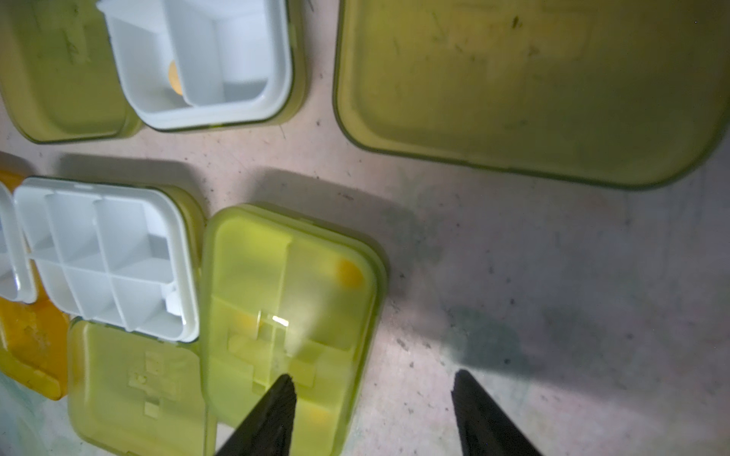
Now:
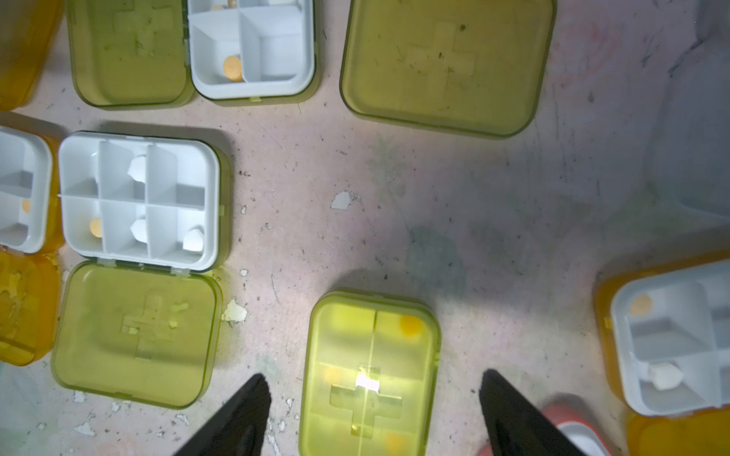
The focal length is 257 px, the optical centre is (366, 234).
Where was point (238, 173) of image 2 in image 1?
[215, 222]
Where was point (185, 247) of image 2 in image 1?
[169, 311]
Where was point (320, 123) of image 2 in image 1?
[313, 153]
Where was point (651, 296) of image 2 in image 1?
out of view
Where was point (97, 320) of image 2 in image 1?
[104, 369]
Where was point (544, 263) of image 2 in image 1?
[670, 377]
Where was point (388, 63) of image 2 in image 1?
[415, 47]
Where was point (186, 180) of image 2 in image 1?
[157, 231]
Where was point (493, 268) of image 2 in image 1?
[577, 374]
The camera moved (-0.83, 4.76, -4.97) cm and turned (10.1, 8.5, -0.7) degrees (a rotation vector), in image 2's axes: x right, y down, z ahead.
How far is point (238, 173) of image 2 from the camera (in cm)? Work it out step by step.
Same point in image 1: (215, 222)
Lens distortion: small
Corrected for the turn = (215, 222) rotated by (-10.1, -8.5, 0.7) degrees = (157, 266)
Disparity in y = 266 - 173 = 93 px
Pixels from centre = 266 - 234 = 32 px
Depth = (focal length × move down - pixels from centre × move ahead) / disparity = (257 × 4.76 - 32 × (-4.97)) / 93 = (1223.32 - (-159.04)) / 93 = 1382.36 / 93 = 14.9 cm
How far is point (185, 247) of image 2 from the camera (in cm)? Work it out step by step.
Same point in image 1: (169, 311)
Lens distortion: small
Corrected for the turn = (169, 311) rotated by (-10.1, -8.5, 0.7) degrees = (78, 377)
Disparity in y = 377 - 247 = 130 px
Pixels from centre = 377 - 234 = 143 px
Depth = (focal length × move down - pixels from centre × move ahead) / disparity = (257 × 4.76 - 143 × (-4.97)) / 130 = (1223.32 - (-710.71)) / 130 = 1934.03 / 130 = 14.9 cm
